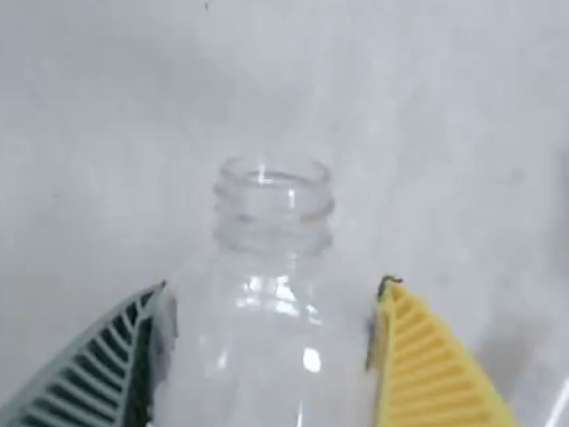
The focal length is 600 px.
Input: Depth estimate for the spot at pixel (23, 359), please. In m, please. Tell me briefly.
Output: Maybe 0.188 m.
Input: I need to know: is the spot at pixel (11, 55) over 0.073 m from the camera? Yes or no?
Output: yes
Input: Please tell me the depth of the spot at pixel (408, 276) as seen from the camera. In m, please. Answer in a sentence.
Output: That's 0.182 m.
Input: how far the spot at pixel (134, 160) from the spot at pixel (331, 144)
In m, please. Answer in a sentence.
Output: I get 0.055 m.
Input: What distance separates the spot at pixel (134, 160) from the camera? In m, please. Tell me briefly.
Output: Approximately 0.167 m.
